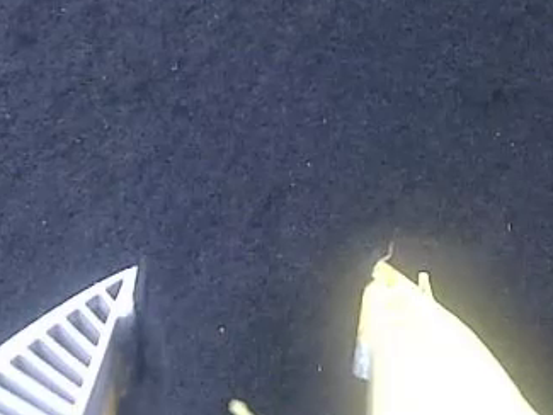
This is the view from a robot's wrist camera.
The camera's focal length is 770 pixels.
More than 0.067 meters between the camera and the spot at pixel (478,390)? yes
Compute the depth of the spot at pixel (543,184) in camera coordinates. around 0.20 meters
Which of these is closer to the viewer: the spot at pixel (456,9) or the spot at pixel (223,329)? the spot at pixel (223,329)
How far is the spot at pixel (262,356) from where the picture was taken? around 0.17 meters
Tell me how far it is between the spot at pixel (478,390) and the spot at pixel (543,184). around 0.11 meters
More than 0.4 meters between the camera and the spot at pixel (279,48)? no
How far is the spot at pixel (104,198) from me, looking through this camera? around 0.18 meters
